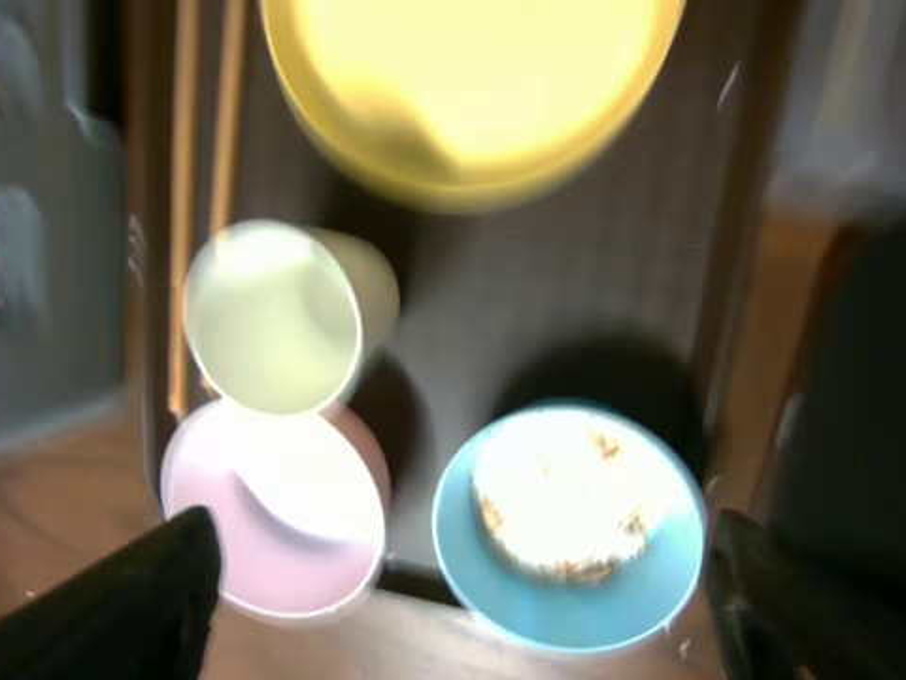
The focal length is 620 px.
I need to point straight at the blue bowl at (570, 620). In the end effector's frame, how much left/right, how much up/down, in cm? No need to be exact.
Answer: right 5; down 17
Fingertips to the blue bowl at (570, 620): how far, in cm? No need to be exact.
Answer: 22
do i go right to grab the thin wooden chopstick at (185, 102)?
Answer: Nope.
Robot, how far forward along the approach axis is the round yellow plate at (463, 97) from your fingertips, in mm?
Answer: 233
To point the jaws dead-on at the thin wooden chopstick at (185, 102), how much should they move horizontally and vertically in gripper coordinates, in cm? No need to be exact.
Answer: left 14; up 5
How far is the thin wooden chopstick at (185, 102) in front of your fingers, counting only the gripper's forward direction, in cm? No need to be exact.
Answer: 26
